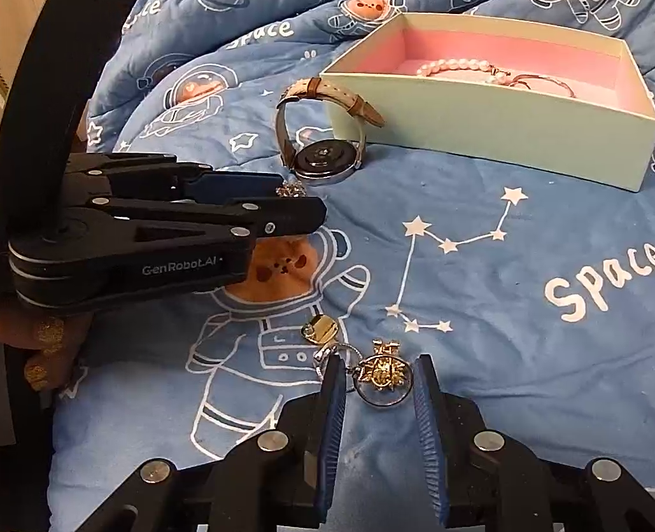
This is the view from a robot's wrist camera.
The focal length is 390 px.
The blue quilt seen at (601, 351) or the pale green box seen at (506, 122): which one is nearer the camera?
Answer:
The blue quilt.
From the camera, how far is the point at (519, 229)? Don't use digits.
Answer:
Seventeen centimetres.
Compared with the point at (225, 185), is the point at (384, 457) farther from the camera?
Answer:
No.
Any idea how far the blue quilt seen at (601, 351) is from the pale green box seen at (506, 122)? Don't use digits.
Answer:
Thirteen centimetres.
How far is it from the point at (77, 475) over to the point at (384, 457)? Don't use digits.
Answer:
Thirteen centimetres.
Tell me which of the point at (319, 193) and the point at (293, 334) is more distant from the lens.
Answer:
The point at (319, 193).
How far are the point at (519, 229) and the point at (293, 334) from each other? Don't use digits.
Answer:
Eleven centimetres.
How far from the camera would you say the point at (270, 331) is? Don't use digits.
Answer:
Sixteen centimetres.
